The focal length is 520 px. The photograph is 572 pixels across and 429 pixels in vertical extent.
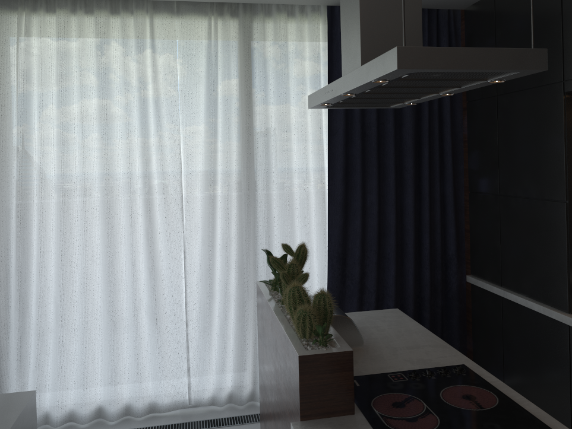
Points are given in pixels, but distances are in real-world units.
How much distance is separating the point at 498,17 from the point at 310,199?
1598 millimetres

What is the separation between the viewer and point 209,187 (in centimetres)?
326

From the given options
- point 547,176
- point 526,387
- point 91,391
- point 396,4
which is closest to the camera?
point 396,4

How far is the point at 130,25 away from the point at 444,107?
82.9 inches

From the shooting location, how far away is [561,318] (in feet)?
8.77

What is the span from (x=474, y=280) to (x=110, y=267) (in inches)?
90.6

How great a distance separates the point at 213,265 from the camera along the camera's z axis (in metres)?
3.33

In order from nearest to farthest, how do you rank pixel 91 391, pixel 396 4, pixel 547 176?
pixel 396 4
pixel 547 176
pixel 91 391

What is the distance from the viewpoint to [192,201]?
3302 mm

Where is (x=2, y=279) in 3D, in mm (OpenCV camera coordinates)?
(-1669, 381, 3160)

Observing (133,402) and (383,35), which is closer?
(383,35)

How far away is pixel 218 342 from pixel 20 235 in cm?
136

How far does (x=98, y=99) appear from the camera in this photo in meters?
3.12

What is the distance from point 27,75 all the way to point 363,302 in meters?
2.51

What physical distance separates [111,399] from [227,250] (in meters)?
1.12

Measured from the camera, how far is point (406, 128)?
3.43 m

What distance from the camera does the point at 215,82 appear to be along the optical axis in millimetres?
3200

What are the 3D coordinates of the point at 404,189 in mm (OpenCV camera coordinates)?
(794, -167, 3497)

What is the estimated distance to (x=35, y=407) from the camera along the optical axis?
2594mm

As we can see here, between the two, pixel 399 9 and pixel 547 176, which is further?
pixel 547 176

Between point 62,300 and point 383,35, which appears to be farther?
point 62,300

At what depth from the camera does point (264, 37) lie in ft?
10.7

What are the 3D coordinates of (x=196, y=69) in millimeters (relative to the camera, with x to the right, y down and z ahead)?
(-560, -911, 3227)
